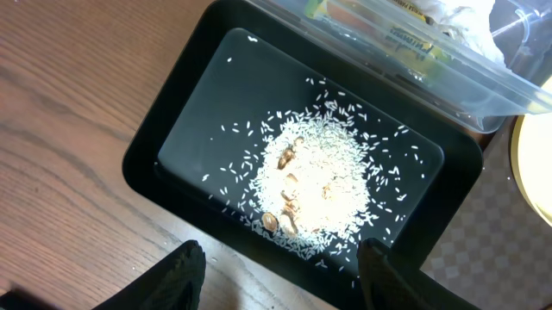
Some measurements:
The forward distance from the fingertips along the approach axis to the black tray at (227,90) is 201 mm.
Lining up the fingers on the black tray at (227,90) means moving them 49 mm to the left and 9 mm up.
